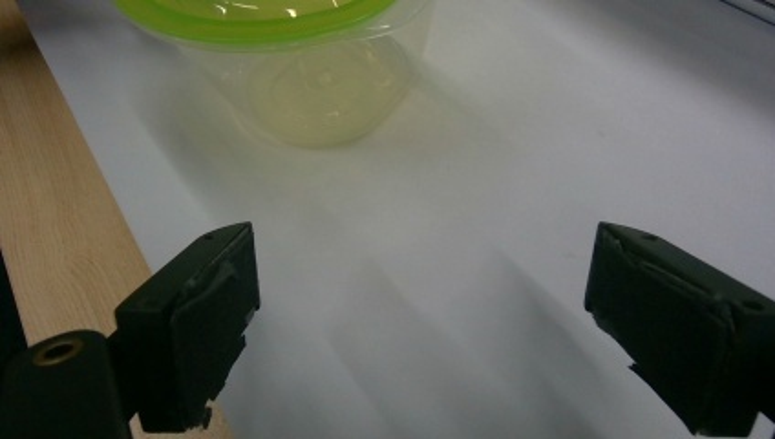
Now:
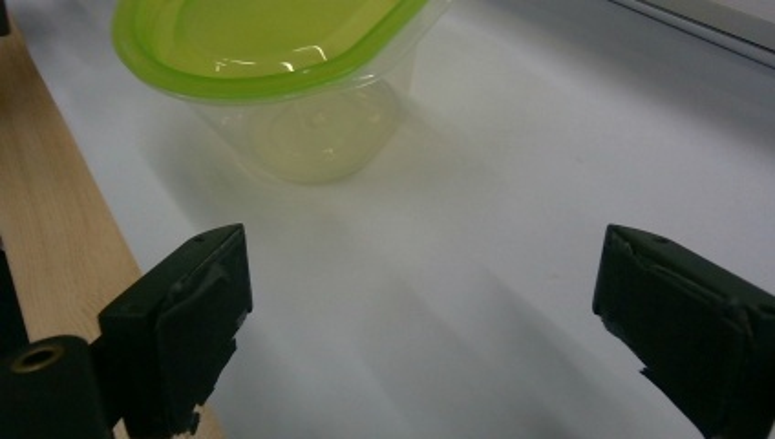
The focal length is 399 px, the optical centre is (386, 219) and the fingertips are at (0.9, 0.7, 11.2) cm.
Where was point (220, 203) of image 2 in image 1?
[218, 167]
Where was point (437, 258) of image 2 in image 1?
[448, 235]
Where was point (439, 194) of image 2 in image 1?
[451, 166]
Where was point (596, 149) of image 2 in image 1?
[615, 123]
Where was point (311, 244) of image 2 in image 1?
[315, 215]
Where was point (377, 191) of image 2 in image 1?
[385, 159]
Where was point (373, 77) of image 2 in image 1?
[389, 28]
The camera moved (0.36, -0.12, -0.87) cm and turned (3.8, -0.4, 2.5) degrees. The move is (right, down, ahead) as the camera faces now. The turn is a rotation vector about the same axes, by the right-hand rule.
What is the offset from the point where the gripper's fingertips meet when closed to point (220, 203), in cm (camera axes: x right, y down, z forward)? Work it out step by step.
In image 1: (218, 167)
Lens distortion: small
Corrected for the turn = (218, 167) rotated by (-3.8, 0.4, -2.5) degrees = (221, 201)
Shift in y = 201 - 203 = -2 px, too small to triangulate
Estimated depth ~ 16.8 cm
Right of the camera = (x - centre x) * depth / focal length = (220 - 386) * 16.8 / 399 = -7.0 cm
Down from the camera = (y - centre y) * depth / focal length = (203 - 219) * 16.8 / 399 = -0.7 cm
Offset = (right, down, depth) - fingertips = (-7.0, -0.7, 16.8) - (0.9, 0.7, 11.2) = (-7.9, -1.4, 5.6) cm
Between the fingers? no
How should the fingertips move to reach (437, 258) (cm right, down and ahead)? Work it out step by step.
In image 1: (448, 235)
Lens distortion: small
Corrected for the turn = (448, 235) rotated by (-3.8, 0.4, -2.5) degrees = (452, 259)
Shift in x = 452 - 437 = 15 px
Pixels from centre = 452 - 386 = 66 px
Depth = (focal length * move right - pixels from centre * move ahead) / shift = (399 * 0.36 - 66 * (-0.87)) / 15 = (143.64 - (-57.42)) / 15 = 201.06 / 15 = 13.4 cm
Right of the camera = (x - centre x) * depth / focal length = (437 - 386) * 13.4 / 399 = 1.7 cm
Down from the camera = (y - centre y) * depth / focal length = (258 - 219) * 13.4 / 399 = 1.3 cm
Offset = (right, down, depth) - fingertips = (1.7, 1.3, 13.4) - (0.9, 0.7, 11.2) = (0.8, 0.6, 2.2) cm
Between the fingers? no
